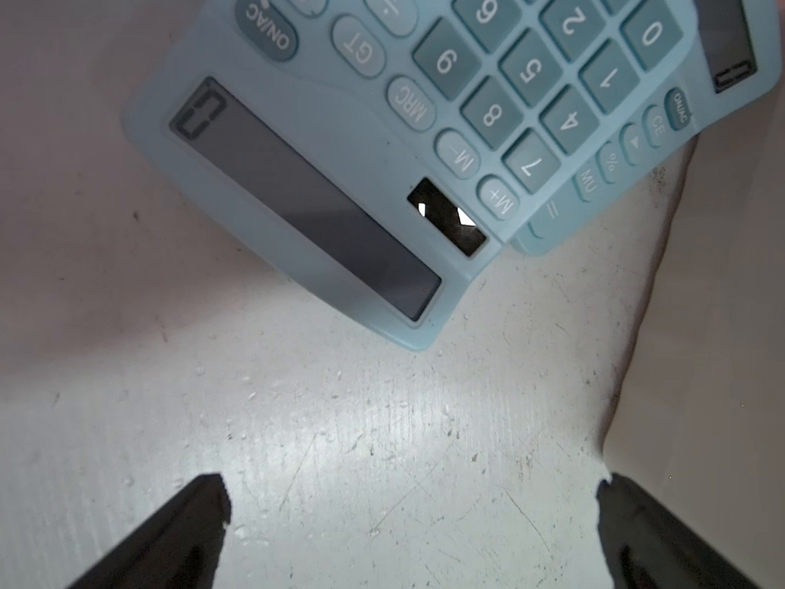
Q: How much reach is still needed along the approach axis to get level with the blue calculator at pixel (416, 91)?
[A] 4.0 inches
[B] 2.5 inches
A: B
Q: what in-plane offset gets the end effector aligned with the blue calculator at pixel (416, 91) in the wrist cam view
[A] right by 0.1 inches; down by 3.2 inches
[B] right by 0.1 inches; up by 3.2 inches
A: B
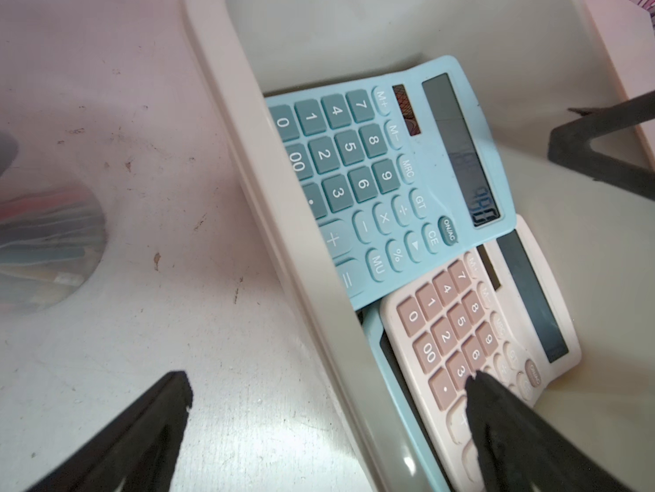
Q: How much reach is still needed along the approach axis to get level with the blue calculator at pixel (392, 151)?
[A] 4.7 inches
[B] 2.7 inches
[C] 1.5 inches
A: A
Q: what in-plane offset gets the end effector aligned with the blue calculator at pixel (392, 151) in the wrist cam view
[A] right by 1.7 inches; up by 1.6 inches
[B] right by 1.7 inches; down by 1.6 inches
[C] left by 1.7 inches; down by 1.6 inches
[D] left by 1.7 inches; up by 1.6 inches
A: A
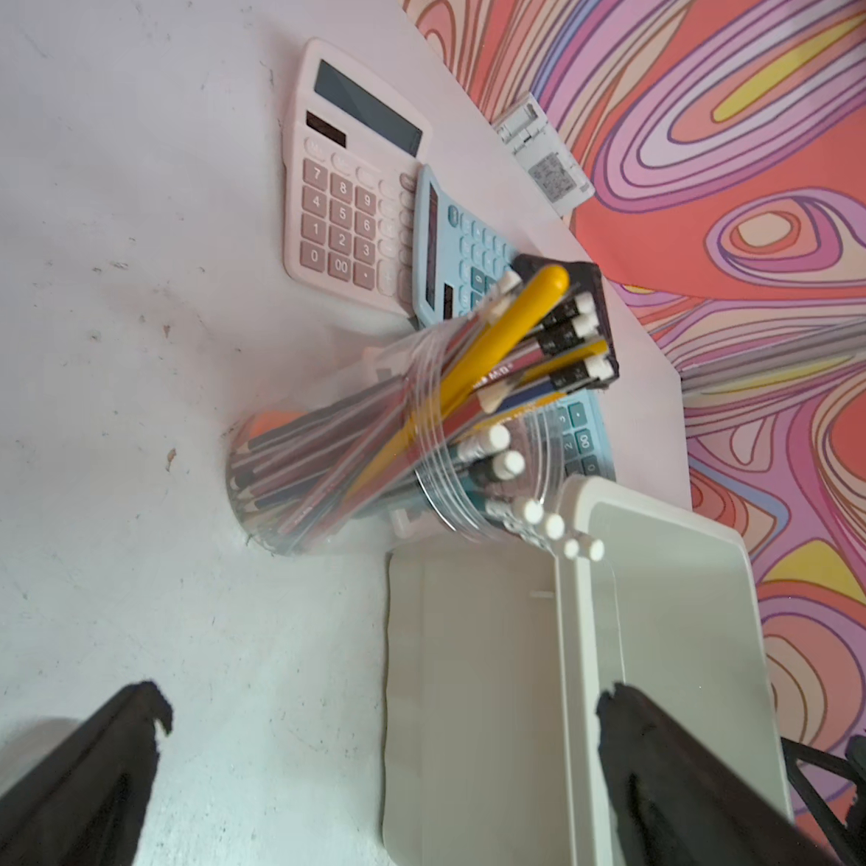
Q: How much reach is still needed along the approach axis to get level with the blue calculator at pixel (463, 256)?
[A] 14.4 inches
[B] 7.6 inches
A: A
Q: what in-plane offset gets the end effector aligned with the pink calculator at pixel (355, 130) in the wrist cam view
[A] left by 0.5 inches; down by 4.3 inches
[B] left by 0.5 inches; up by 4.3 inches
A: B
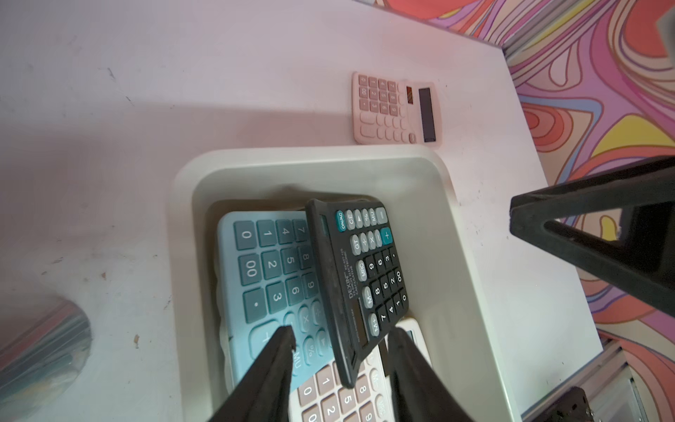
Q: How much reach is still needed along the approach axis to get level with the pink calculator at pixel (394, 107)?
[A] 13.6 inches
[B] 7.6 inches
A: A
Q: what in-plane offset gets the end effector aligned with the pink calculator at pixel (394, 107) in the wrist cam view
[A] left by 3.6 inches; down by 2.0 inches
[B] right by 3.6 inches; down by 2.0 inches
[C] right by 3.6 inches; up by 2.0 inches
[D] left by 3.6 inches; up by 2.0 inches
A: C
